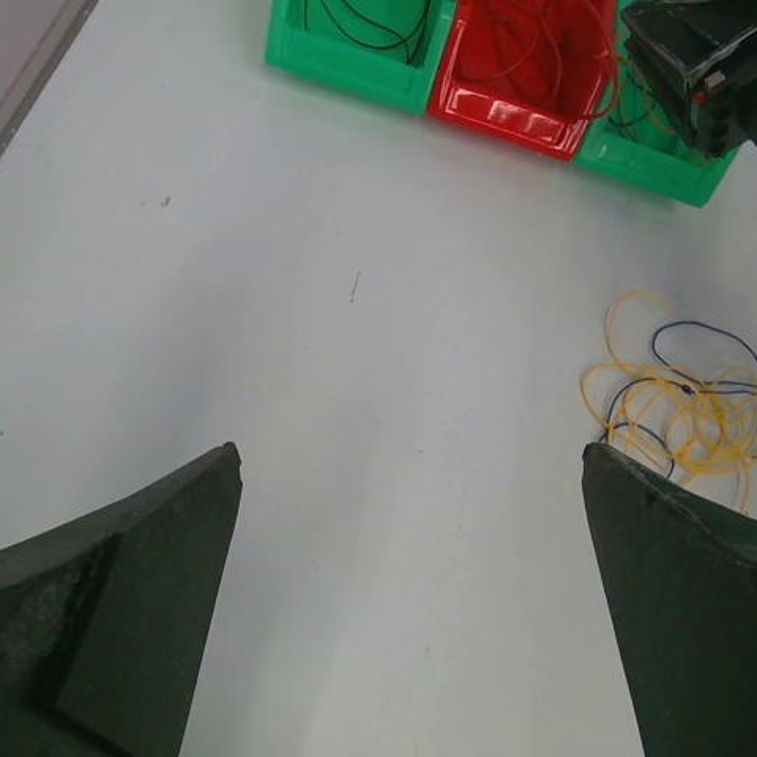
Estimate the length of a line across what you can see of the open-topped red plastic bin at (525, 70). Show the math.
Physical span ≈ 12.1 cm
Edge pixels: (449, 40), (605, 85)
Apparent span = √((605 - 449)² + (85 - 40)²) = 162 px
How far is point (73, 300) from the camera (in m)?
0.38
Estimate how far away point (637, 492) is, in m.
0.11
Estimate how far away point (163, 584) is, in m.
0.10
